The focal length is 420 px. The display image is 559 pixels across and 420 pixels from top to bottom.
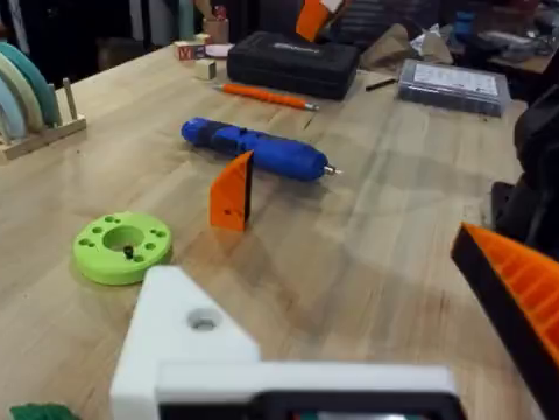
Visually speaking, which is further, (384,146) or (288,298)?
(384,146)

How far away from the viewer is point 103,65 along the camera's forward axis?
2125 mm

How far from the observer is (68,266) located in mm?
384

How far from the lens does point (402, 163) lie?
24.12 inches

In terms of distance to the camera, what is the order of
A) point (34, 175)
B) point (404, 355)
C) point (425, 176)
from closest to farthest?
point (404, 355) → point (34, 175) → point (425, 176)

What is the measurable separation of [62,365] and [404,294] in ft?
0.968

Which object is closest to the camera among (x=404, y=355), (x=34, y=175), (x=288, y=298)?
(x=404, y=355)

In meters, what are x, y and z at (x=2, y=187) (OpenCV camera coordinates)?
(-0.318, -0.026, 0.474)

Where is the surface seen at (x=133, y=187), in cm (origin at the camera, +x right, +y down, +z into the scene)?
(-17.5, -2.7, 49.9)

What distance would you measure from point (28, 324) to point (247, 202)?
0.227 meters

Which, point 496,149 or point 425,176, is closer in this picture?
point 425,176

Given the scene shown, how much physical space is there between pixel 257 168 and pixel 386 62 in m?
1.076

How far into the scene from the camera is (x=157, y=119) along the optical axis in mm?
655

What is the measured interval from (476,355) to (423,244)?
0.455 ft

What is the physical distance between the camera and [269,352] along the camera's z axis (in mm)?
332

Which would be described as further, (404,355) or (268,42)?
(268,42)

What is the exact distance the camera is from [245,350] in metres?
0.120

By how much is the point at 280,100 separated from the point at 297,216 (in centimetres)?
32.1

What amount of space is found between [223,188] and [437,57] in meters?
1.242

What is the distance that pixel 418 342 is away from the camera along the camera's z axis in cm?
35.7

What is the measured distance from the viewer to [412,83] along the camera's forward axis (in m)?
0.814

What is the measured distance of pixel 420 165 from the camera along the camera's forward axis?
0.615 metres

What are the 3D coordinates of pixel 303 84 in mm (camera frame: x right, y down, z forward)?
(43, -229, 782)
